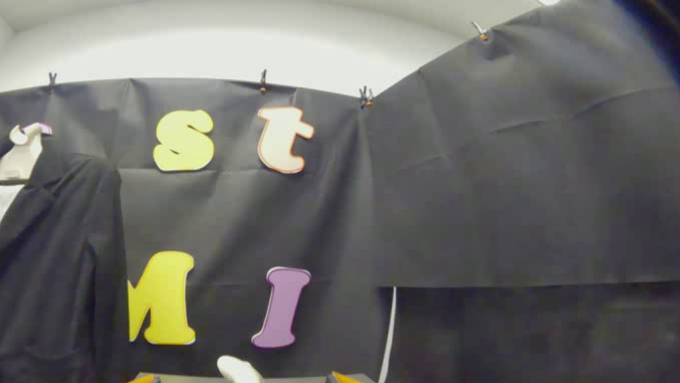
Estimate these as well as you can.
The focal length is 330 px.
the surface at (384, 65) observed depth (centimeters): 137.5
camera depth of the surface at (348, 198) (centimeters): 113.1
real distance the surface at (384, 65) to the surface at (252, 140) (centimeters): 74.9
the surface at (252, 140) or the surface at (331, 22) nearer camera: surface at (252, 140)
